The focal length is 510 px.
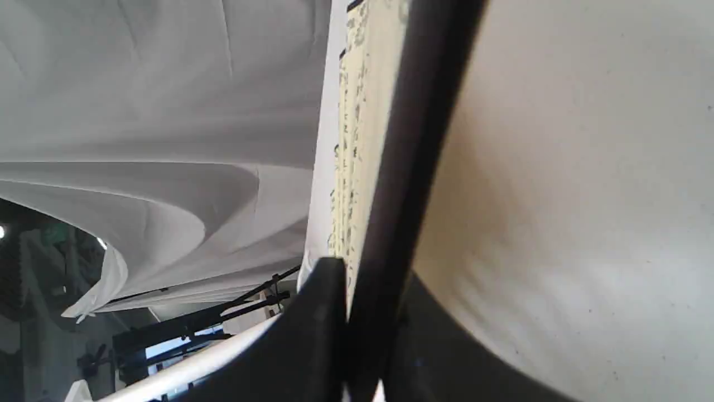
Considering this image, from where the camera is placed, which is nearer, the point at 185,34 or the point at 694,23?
the point at 694,23

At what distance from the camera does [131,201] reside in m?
2.079

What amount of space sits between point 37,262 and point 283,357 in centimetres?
603.7

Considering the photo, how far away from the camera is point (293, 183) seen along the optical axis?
2175 millimetres

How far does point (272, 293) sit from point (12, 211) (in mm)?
3448

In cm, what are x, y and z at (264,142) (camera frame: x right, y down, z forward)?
(-36.6, -10.8, 190.4)

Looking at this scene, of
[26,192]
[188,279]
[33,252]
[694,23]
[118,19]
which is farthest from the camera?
[33,252]

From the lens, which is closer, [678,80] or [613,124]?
[678,80]

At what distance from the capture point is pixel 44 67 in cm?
133.1

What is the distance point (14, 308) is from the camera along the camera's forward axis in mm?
4612

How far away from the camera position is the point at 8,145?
5.150ft

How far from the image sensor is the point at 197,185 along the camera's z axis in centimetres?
202.8

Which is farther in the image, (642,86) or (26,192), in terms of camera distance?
(26,192)

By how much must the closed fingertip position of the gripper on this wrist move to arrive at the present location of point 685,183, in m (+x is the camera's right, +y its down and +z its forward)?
(0.099, -0.026, 0.035)

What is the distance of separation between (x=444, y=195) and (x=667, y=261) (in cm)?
15.8

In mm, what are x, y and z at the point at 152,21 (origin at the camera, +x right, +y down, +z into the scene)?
(-530, -379, 1292)

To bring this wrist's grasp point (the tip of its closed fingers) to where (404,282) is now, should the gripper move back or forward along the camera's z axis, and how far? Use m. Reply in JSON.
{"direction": "back", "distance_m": 0.031}

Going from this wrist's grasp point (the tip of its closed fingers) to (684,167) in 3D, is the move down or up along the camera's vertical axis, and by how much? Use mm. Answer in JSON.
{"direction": "up", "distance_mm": 31}

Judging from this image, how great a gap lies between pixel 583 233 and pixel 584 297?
0.029 metres

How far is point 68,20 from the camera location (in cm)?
122.0

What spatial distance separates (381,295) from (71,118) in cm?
170.7

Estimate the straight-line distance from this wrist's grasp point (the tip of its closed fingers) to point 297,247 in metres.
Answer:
2.599

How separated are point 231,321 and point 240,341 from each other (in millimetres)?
2159

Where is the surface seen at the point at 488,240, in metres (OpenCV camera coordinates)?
(0.070, 0.038, 0.280)

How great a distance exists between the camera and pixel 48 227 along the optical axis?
5331 mm

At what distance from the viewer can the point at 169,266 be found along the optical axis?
2410mm

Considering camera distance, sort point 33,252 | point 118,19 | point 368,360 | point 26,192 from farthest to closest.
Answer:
point 33,252 → point 26,192 → point 118,19 → point 368,360
